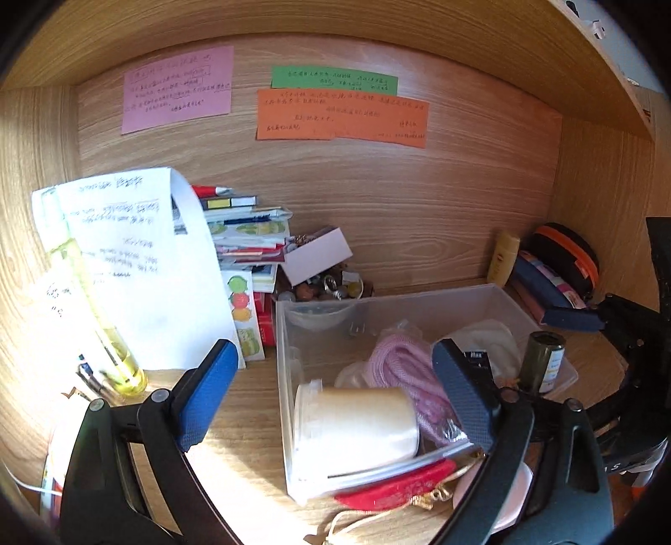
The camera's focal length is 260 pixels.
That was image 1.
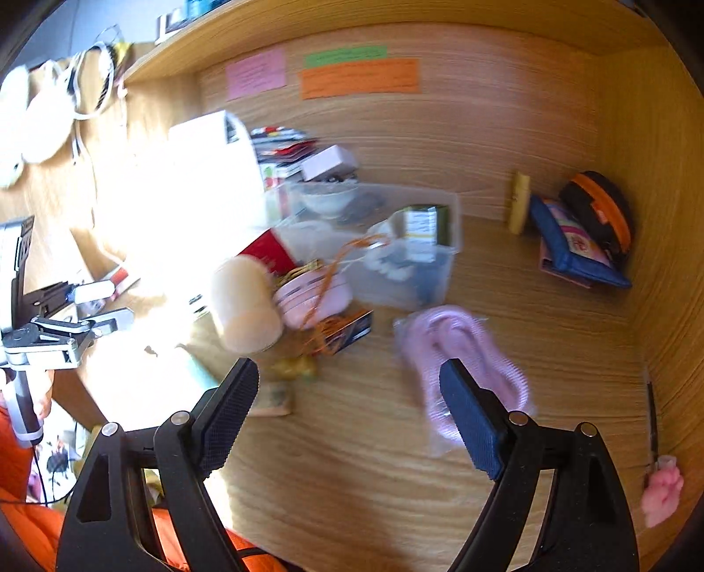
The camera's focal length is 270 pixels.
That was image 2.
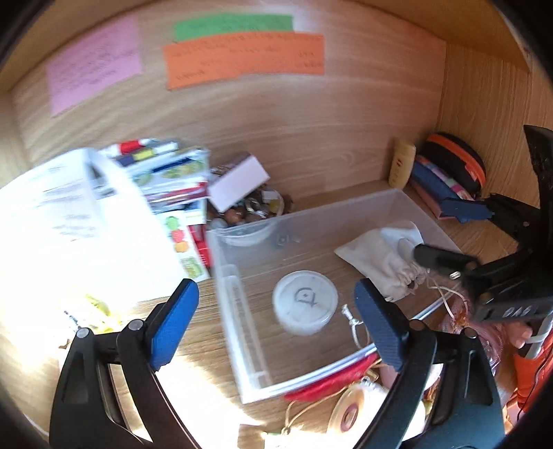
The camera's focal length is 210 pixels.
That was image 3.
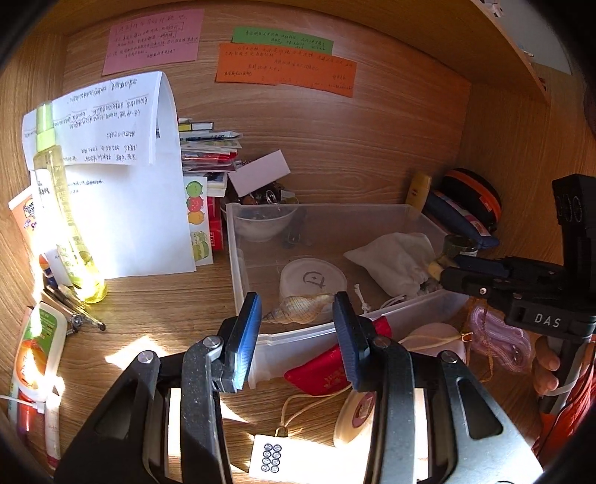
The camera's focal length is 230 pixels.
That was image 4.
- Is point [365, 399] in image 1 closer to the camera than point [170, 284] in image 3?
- Yep
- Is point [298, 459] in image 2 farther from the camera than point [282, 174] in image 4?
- Nope
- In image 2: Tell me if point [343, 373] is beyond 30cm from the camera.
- Nope
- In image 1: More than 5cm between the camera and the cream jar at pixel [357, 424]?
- Yep
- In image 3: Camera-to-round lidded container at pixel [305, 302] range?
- 19.6cm
